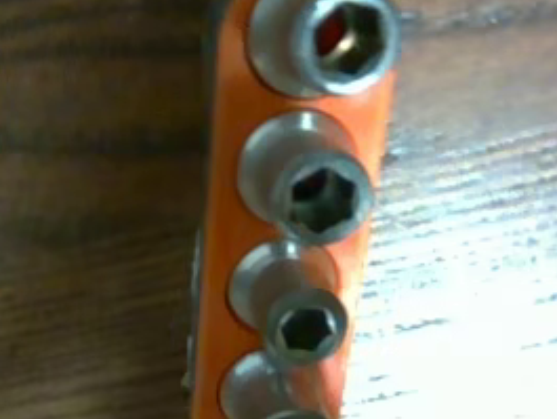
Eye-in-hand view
Operator: Straight-line distance, the orange socket rail at [293, 306] to point [129, 300]? A rough figure will do. It may not be in the frame, in which case answer 'N/A'.
Robot: 1 inch
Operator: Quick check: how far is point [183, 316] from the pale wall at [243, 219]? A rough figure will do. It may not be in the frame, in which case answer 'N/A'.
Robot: N/A
Operator: Is point [13, 211] or point [478, 390] the nearer one?
Robot: point [13, 211]
Operator: Point [238, 226] vs point [436, 264]: is the first one farther from the camera?
Robot: no
